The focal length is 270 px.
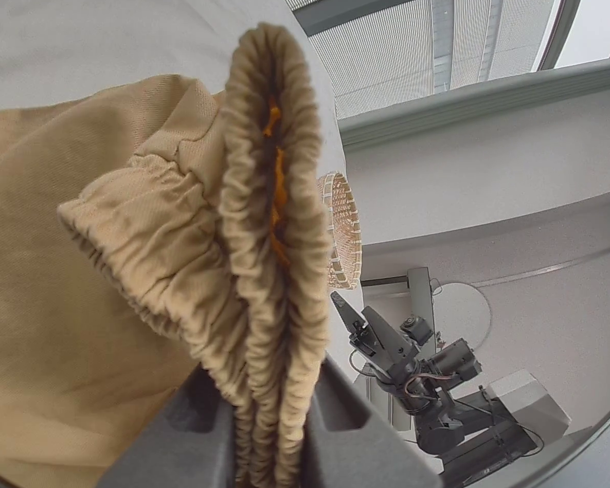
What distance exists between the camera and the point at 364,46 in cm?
115.2

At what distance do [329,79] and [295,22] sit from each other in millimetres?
471

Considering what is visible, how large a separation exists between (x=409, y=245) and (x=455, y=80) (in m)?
1.244

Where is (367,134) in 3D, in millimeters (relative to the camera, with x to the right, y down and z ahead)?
(468, -769, 1808)

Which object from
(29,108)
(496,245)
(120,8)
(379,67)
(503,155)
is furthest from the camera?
(496,245)

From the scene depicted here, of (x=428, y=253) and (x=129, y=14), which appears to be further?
(x=428, y=253)

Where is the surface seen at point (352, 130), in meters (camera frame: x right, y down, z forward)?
(0.345, -0.775, 1.745)

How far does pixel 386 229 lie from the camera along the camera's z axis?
77.12 inches

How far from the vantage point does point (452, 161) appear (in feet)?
5.810

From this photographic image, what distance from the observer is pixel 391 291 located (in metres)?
2.486

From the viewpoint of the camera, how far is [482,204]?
1.724 m

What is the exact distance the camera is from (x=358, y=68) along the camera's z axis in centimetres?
130.1

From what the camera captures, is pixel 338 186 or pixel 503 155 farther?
pixel 503 155

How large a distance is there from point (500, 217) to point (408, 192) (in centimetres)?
69.1

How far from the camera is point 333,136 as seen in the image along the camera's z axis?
3.557ft

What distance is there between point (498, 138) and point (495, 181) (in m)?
0.323

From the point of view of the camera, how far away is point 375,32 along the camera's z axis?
1068mm

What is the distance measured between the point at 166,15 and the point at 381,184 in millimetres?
1886

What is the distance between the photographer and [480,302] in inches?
89.69

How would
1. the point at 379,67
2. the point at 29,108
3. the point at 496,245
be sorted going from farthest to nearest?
the point at 496,245, the point at 379,67, the point at 29,108

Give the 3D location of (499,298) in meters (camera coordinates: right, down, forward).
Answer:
(1.776, 0.552, 2.219)

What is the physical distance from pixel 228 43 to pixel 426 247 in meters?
2.258
